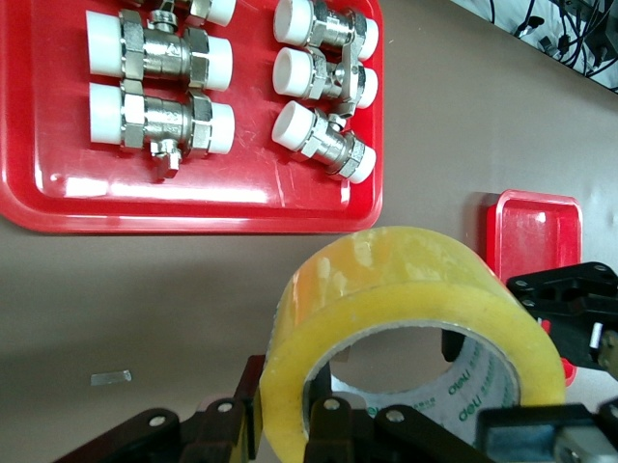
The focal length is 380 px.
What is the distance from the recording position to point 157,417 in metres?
0.110

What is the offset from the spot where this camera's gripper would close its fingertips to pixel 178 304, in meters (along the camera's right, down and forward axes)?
(-0.106, -0.002, 0.159)

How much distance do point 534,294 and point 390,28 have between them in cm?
35.1

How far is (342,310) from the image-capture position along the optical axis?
120 mm

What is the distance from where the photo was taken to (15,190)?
246mm

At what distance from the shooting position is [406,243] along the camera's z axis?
0.461ft

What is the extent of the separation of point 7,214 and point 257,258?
192 millimetres

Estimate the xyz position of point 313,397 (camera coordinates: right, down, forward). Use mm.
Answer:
(0, 56, 129)

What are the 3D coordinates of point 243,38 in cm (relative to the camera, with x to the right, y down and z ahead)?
(-6.4, -18.5, 34.7)

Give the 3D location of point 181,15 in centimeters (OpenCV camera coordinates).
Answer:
(-10.7, -17.9, 30.2)

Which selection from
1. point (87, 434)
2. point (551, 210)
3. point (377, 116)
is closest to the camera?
point (87, 434)

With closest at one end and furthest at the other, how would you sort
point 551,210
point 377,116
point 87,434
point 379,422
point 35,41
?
point 379,422, point 35,41, point 87,434, point 377,116, point 551,210

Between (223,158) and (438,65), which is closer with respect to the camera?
(223,158)

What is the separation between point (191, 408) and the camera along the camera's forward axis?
13.06 inches

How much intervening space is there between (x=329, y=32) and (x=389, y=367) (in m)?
0.378

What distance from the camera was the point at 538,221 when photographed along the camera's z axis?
63.0 centimetres

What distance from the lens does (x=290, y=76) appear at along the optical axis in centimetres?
33.4

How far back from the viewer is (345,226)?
390 millimetres

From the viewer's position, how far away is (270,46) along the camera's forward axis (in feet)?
1.187

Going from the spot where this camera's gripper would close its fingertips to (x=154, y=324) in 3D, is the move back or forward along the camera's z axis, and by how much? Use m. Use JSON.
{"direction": "forward", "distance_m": 0.149}

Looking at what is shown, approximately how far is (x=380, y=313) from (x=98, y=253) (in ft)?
0.835

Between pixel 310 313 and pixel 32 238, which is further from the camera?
pixel 32 238

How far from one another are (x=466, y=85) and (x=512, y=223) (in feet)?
0.741

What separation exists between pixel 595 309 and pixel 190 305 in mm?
300

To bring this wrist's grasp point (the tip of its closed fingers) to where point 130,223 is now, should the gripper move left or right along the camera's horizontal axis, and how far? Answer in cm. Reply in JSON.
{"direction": "left", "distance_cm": 12.8}

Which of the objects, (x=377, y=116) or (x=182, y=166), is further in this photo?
(x=377, y=116)

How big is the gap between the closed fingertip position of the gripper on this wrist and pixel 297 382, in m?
0.037
